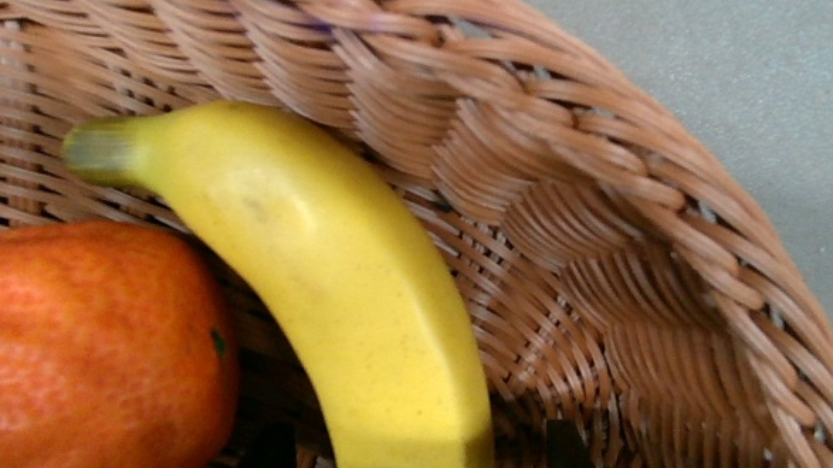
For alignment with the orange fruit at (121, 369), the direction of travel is left.
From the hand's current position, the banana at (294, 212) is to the left.
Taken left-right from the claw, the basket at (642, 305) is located 0.05 m right.
